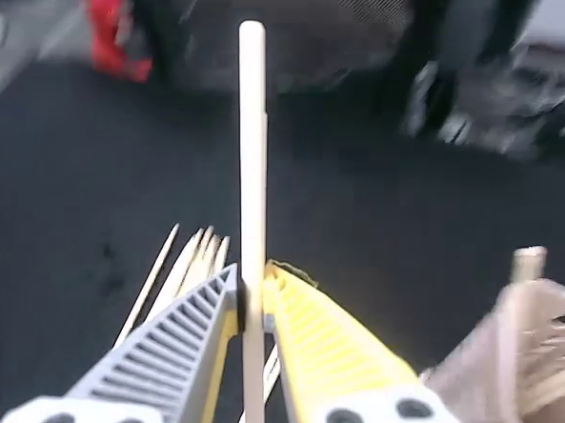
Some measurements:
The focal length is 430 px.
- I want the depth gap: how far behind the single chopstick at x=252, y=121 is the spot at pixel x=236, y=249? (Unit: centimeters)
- The gap is 26.1 cm.
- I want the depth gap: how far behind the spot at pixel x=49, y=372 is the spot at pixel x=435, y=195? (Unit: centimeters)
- The gap is 9.9 cm.
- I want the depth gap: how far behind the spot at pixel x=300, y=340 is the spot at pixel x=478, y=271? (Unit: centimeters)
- The gap is 28.2 cm.
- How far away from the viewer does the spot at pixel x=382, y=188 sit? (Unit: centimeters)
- That's 42.1 cm.
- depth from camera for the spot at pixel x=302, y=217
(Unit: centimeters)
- Its depth is about 40.0 cm.
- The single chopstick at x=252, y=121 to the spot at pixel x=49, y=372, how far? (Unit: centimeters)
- It comes to 29.8 cm.
